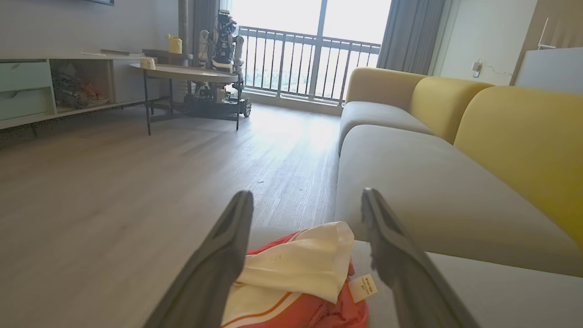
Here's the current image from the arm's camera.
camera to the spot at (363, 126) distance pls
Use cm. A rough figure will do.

160 centimeters

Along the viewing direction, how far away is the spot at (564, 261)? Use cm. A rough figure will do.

61 centimeters

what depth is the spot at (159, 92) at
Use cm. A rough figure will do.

285 centimeters

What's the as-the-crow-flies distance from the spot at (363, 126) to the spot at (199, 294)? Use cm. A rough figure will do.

161 centimeters

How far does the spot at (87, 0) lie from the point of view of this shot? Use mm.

2182 millimeters

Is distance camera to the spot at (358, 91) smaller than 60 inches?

no

